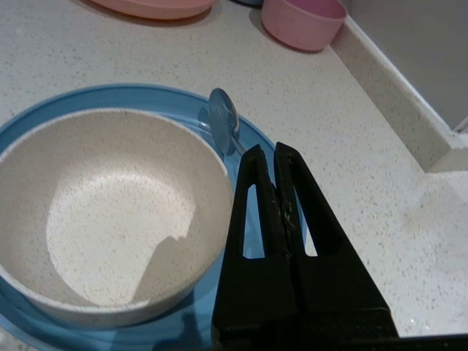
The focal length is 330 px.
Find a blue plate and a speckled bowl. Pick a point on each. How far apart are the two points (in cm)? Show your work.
Blue plate: at (180, 329), depth ≈ 16.6 cm
Speckled bowl: at (105, 200), depth ≈ 21.3 cm
Offset across the image ≈ 8.4 cm
Depth offset = 21.3 - 16.6 = 4.7 cm
Total distance = √(offset across the image² + depth offset²) = √(8.4² + 4.7²) = 9.6 cm
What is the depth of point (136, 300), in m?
0.18
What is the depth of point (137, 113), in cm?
20.2
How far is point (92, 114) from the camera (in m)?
0.20
